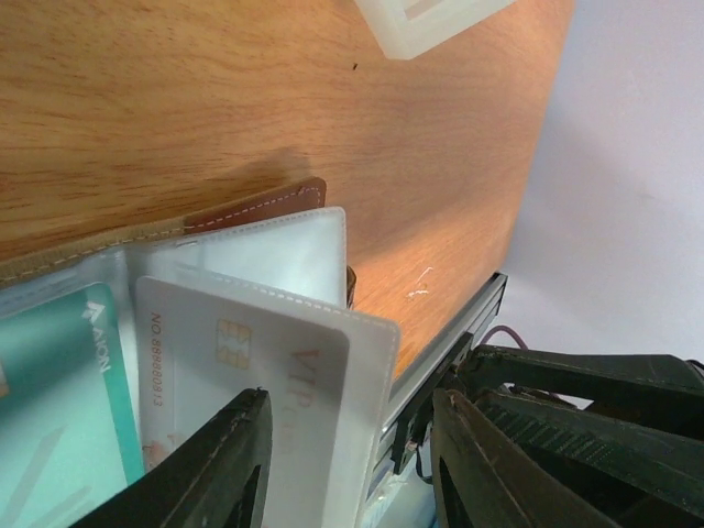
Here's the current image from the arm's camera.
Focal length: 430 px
[request] If the gripper swept sideways toward the teal card at [69, 444], which of its sides, right or left, would the gripper reach last, as seen from the camera?
[reply] Left
[request] Would lifting the pale VIP credit card at [209, 347] straight up in the picture leave it on the left side of the image?
[reply] Yes
[request] Scanning this photo from top to bottom, which of the teal card at [69, 444] or the pale VIP credit card at [209, 347] do you reach last?
[reply] The teal card
[request] If the camera were level and pointing due south, would the pale VIP credit card at [209, 347] be toward the west or east?
[reply] East
[request] If rows were numbered upward starting from the bottom edge, which of the pale VIP credit card at [209, 347] or the teal card at [69, 444] would be in a higher-numbered row?
[reply] The pale VIP credit card
